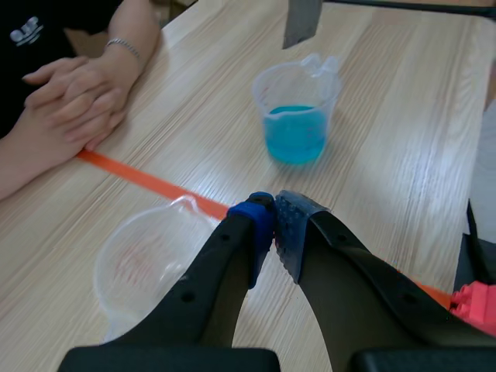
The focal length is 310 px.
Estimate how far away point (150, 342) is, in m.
0.056
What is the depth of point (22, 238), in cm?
34.8
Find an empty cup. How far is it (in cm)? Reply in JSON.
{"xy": [146, 264], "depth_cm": 26.4}
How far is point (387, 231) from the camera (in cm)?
30.2
